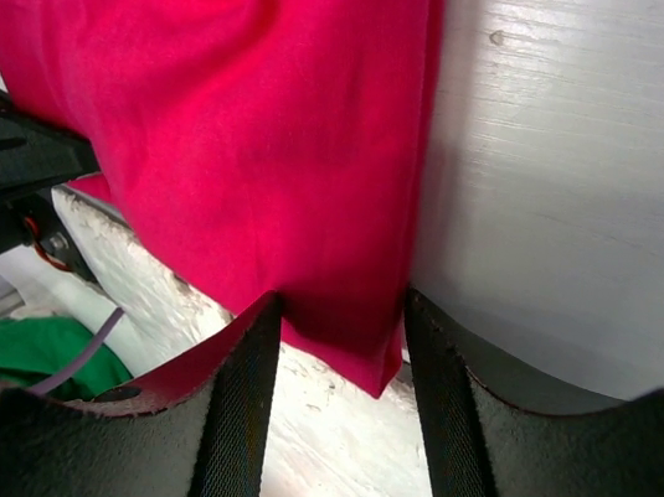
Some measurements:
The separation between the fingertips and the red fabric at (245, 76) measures 7cm.
